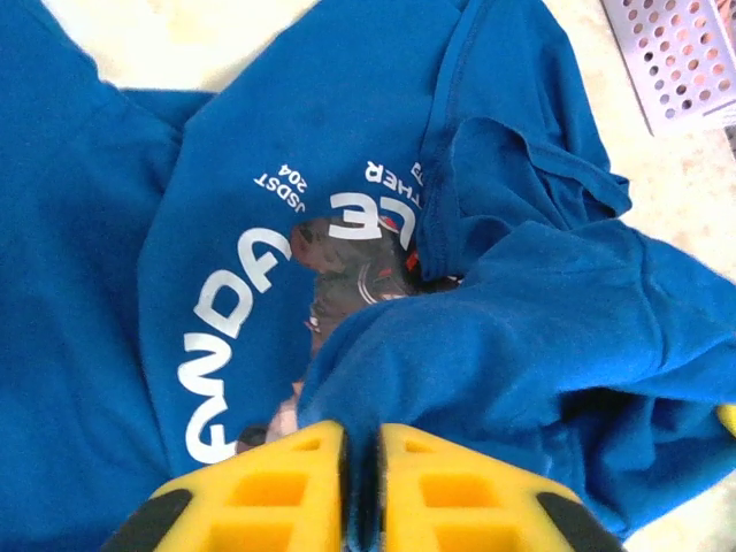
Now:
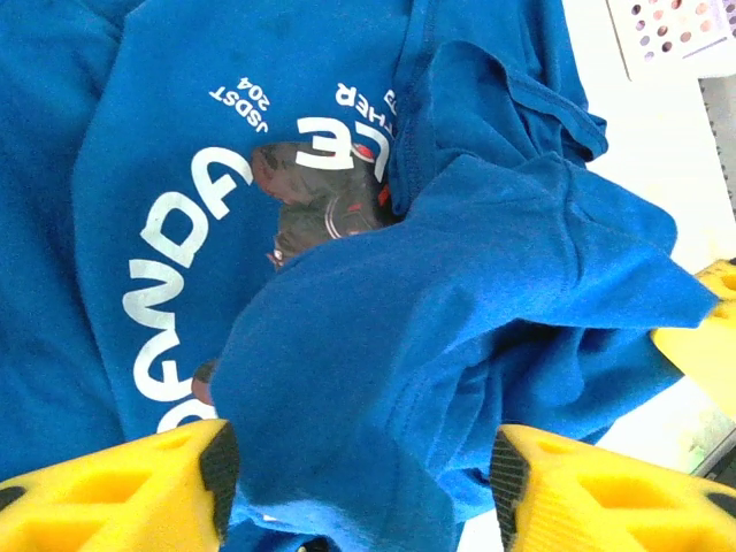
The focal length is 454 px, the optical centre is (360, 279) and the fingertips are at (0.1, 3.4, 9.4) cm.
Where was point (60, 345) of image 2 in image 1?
[124, 415]
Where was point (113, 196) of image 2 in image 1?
[171, 278]
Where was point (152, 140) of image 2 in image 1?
[206, 226]
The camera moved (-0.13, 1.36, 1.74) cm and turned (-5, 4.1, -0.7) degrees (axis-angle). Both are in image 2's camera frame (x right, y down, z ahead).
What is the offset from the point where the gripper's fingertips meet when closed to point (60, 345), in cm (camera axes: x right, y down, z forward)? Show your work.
In image 1: (124, 415)
Lens distortion: small
With the camera's turn undone = (124, 415) rotated by (5, -4.1, 0.7) degrees = (85, 374)
Parallax in y = 374 - 345 = 29 px
Pixels from centre = 374 - 279 = 95 px
Depth = (focal length * move down - pixels from centre * move ahead) / parallax = (454 * 1.36 - 95 * 1.74) / 29 = (617.44 - 165.3) / 29 = 452.14 / 29 = 15.6 cm
Right of the camera: about -10.5 cm
Down from the camera: about 2.3 cm
From the fingertips = (right, down, depth) - fingertips = (-10.5, 2.3, 15.6) - (0.1, 3.4, 9.4) = (-10.6, -1.1, 6.2) cm
Would closing now pinch that exact spot? no
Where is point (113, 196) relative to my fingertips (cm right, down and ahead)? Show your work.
In image 1: (171, 278)
Lens distortion: small
With the camera's turn undone = (171, 278) rotated by (5, -4.1, 0.7) degrees = (131, 235)
Parallax in y = 235 - 196 = 39 px
Pixels from centre = 235 - 279 = -44 px
Depth = (focal length * move down - pixels from centre * move ahead) / parallax = (454 * 1.36 - (-44) * 1.74) / 39 = (617.44 - (-76.56)) / 39 = 694 / 39 = 17.8 cm
Right of the camera = (x - centre x) * depth / focal length = (113 - 360) * 17.8 / 454 = -9.7 cm
Down from the camera = (y - centre y) * depth / focal length = (196 - 279) * 17.8 / 454 = -3.3 cm
From the fingertips = (right, down, depth) - fingertips = (-9.7, -3.3, 17.8) - (0.1, 3.4, 9.4) = (-9.8, -6.7, 8.4) cm
Would closing now pinch that exact spot? no
